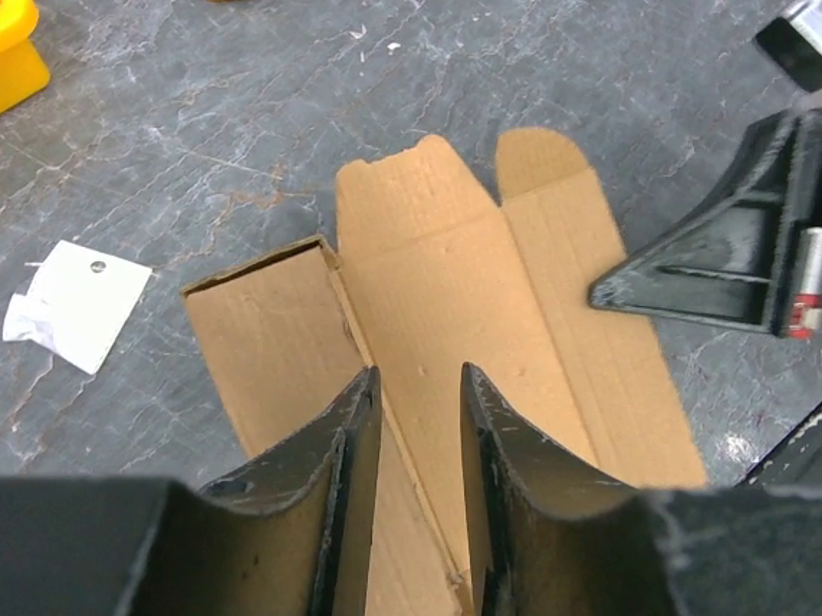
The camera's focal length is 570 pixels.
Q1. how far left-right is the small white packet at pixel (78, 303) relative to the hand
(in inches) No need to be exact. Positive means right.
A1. -7

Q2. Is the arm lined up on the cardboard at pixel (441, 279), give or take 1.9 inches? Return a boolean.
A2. False

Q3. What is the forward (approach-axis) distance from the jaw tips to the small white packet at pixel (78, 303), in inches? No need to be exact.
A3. 4

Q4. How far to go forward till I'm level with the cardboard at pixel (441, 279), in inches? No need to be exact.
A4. 4

